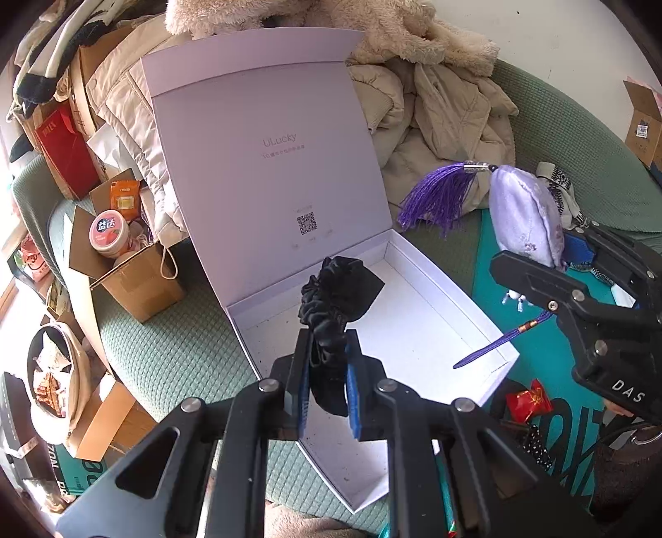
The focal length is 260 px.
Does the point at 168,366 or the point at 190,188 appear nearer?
the point at 190,188

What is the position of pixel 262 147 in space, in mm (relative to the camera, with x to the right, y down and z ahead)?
(-62, -116, 223)

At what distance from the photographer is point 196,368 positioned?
24.9 centimetres

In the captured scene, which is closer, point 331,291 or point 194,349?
point 331,291

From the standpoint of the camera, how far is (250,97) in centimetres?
20.5

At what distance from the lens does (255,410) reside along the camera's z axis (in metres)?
0.061

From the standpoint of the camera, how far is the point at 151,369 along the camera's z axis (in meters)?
0.240

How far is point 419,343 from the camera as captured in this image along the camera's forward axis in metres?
0.276

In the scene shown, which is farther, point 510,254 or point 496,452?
point 510,254

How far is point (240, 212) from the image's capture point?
0.227 meters

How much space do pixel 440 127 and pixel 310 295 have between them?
14.21 inches

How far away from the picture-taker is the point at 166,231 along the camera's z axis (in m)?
0.212

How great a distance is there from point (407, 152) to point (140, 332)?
46.6 centimetres

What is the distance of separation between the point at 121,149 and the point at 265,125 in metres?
0.248

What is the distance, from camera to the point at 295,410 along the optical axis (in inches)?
2.66

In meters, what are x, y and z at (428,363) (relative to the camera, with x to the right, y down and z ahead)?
(0.116, 0.110, 0.259)

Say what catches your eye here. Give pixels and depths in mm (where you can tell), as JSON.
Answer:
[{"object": "teal mat", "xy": [538, 373]}, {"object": "red wrapped snack", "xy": [530, 402]}, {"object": "black scrunchie", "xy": [335, 290], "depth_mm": 117}, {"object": "open lilac gift box", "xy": [418, 331], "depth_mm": 285}, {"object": "pink jar", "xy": [109, 232], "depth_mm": 216}, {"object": "purple tassel", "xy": [439, 199]}]

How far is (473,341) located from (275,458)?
0.842 feet
